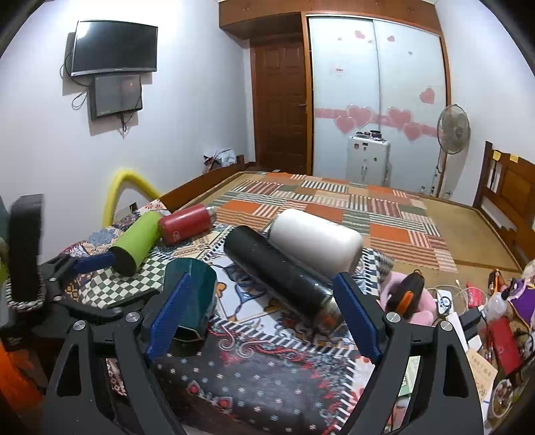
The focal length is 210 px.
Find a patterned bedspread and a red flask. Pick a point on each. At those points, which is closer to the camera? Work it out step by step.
Patterned bedspread: pixel (262, 373), depth ≈ 17.4 cm
Red flask: pixel (188, 222), depth ≈ 40.4 cm
Compare the depths: 17.4 < 40.4
Answer: patterned bedspread
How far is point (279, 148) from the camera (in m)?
2.77
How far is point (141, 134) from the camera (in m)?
1.25
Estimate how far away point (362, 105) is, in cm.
161.4
